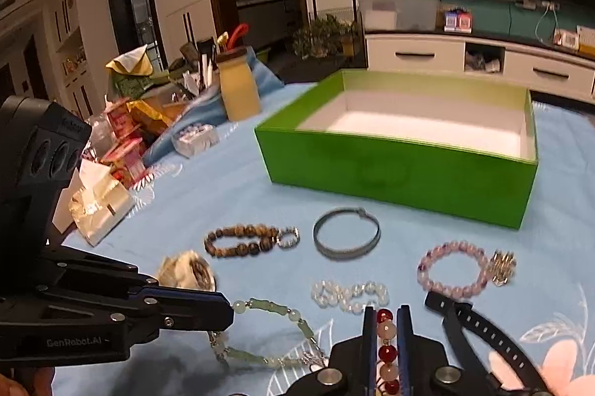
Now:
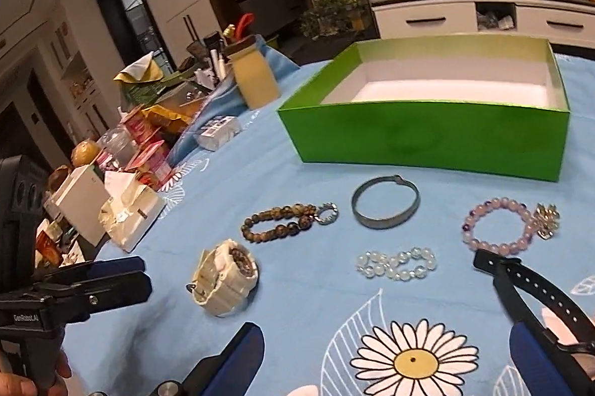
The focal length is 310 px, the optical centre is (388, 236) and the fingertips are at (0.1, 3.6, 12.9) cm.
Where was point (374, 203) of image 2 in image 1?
[335, 233]
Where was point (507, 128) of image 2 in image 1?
[475, 173]
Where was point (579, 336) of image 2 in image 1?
[524, 382]
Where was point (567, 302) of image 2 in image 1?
[514, 349]
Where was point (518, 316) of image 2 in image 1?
[464, 358]
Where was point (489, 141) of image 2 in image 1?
[455, 185]
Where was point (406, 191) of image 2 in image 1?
[367, 225]
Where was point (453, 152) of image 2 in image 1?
[419, 191]
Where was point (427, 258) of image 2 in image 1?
[380, 294]
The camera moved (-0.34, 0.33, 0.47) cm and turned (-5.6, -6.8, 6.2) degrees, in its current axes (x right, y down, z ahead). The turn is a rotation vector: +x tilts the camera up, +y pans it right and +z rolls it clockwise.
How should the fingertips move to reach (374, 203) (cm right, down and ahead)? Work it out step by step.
Match in image 1: (335, 233)
Lens distortion: small
Without the rotation = (335, 233) rotated by (5.6, 6.8, -6.2) degrees = (370, 207)
Disparity in x = 370 − 374 = -4 px, too small to triangulate
Depth by eye ≈ 27.1 cm
Right of the camera = (x − centre x) × depth ÷ focal length = (374 − 388) × 27.1 ÷ 310 = -1.2 cm
Down from the camera = (y − centre y) × depth ÷ focal length = (203 − 236) × 27.1 ÷ 310 = -2.9 cm
From the fingertips = (right, down, depth) − fingertips = (-1.2, -2.9, 27.1) − (0.1, 3.6, 12.9) = (-1.3, -6.5, 14.2) cm
If I closed now, would that point be between the fingertips? no
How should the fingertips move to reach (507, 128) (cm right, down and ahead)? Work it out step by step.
Match in image 1: (475, 173)
Lens distortion: too large to triangulate
Depth by eye ≈ 22.0 cm
Right of the camera ≈ 9.3 cm
Down from the camera ≈ -8.6 cm
From the fingertips = (right, down, depth) − fingertips = (9.3, -8.6, 22.0) − (0.1, 3.6, 12.9) = (9.2, -12.2, 9.1) cm
If I closed now, would that point be between the fingertips? no
